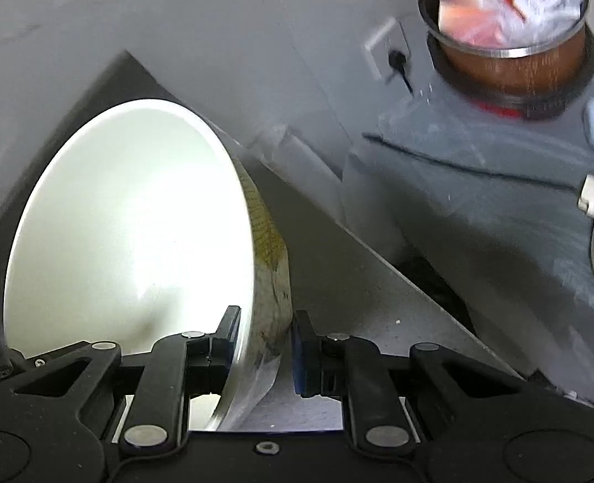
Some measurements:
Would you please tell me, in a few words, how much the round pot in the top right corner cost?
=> Sorry, the photo can't show that.
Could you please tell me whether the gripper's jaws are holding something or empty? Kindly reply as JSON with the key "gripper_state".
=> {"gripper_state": "holding something"}
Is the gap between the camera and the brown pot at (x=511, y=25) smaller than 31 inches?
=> yes
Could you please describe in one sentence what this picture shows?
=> A black gripper has its jaws on either side of the rim of a pale bowl on a dark grey surface, with a brown pot, a black cable and a wall socket nearby.
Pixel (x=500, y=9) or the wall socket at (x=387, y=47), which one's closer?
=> pixel (x=500, y=9)
